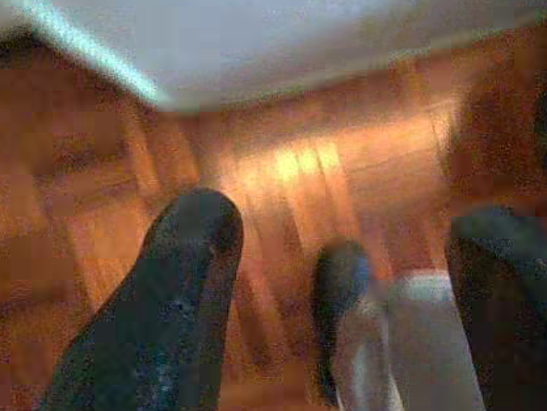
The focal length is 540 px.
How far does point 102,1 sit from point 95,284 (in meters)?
0.407

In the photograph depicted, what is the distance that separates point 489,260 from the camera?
8.1 cm

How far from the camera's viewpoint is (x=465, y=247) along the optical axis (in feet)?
0.301

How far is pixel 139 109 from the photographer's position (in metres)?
0.653

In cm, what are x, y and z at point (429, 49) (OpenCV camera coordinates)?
(18.9, -18.9, 62.5)

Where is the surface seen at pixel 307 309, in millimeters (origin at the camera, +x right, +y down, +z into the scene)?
(42, 126, 643)

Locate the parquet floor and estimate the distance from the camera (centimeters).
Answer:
(277, 181), 64.3 centimeters

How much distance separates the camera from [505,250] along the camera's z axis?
3.06 inches

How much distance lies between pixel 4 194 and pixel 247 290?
32.1 centimetres

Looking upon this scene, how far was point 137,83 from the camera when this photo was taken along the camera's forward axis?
1.588 ft

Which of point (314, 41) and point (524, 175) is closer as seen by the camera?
point (314, 41)

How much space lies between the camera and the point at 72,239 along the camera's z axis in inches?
26.06

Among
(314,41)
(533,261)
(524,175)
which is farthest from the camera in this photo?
(524,175)

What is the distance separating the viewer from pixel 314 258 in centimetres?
64.4

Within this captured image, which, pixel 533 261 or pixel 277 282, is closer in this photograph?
pixel 533 261

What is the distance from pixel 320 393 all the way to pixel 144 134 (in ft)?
1.246

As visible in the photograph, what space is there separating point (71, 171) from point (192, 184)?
0.150 m

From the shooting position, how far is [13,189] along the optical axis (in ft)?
2.190
